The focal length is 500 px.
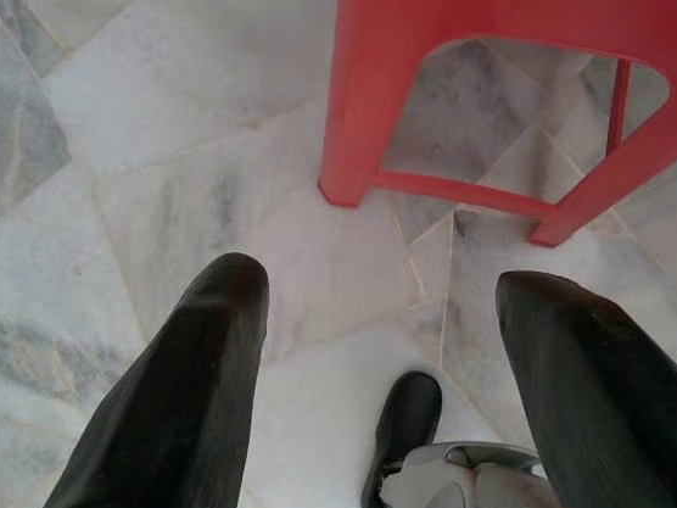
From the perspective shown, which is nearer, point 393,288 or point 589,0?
point 589,0

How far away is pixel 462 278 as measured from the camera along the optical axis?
0.650 metres

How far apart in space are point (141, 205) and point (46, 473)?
363 mm

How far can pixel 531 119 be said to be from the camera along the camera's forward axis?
0.682 meters

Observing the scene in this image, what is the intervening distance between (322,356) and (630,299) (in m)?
0.417

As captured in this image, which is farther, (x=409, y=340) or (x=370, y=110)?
(x=409, y=340)

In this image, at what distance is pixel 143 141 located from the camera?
2.239 feet

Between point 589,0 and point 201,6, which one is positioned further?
point 201,6

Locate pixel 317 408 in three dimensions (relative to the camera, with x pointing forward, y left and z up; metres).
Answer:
(0.635, 0.027, -0.197)

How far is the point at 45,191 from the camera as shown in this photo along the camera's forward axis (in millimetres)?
679

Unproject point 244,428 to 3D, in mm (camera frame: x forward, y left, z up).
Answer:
(81, 15, -28)

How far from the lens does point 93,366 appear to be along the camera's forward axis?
0.650 metres

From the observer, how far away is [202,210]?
26.33 inches

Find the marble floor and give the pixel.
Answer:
[138,204]

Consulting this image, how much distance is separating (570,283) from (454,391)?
58.4 centimetres

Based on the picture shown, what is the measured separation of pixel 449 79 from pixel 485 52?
0.214 ft

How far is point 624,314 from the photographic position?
2.86 inches

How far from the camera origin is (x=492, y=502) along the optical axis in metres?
0.282
